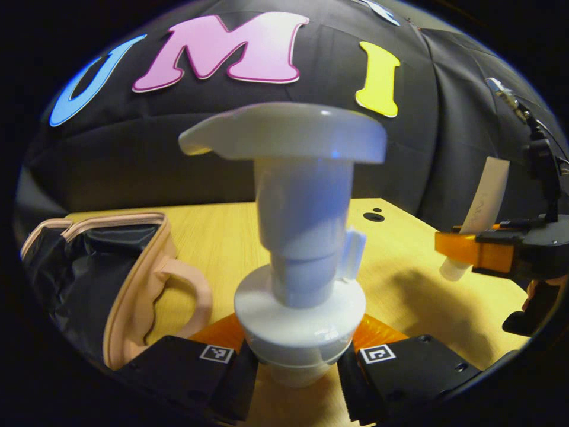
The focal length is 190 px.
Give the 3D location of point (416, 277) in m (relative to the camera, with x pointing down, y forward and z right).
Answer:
(0.111, 0.222, 0.200)

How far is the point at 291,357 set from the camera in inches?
2.36

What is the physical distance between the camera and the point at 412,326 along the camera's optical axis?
5.63 inches

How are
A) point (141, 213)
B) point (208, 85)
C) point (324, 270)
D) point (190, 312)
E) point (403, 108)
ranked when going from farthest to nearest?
point (403, 108)
point (208, 85)
point (141, 213)
point (190, 312)
point (324, 270)

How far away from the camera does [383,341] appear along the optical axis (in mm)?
70

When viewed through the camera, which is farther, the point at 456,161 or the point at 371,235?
the point at 456,161

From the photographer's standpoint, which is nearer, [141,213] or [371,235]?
[141,213]

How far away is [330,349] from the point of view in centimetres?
5.9

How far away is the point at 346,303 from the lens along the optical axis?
7.0 cm

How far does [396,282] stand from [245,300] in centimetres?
23.8

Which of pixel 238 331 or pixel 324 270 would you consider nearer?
pixel 324 270

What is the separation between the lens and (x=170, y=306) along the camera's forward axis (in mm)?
169

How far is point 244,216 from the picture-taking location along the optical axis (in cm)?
41.9

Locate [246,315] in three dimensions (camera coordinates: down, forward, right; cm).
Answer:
(4.7, 6.7, -1.6)

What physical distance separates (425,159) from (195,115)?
703 millimetres

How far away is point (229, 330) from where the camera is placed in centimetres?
9.2

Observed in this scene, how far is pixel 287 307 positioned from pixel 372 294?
190mm

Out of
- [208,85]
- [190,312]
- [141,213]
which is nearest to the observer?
[190,312]

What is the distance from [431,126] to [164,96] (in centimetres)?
78.5

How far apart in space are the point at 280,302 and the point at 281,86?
1.394 ft

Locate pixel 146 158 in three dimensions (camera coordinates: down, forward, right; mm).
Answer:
(-143, 336, -320)

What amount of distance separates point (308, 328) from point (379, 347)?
4.6 centimetres

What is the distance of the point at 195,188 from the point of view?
0.424 m
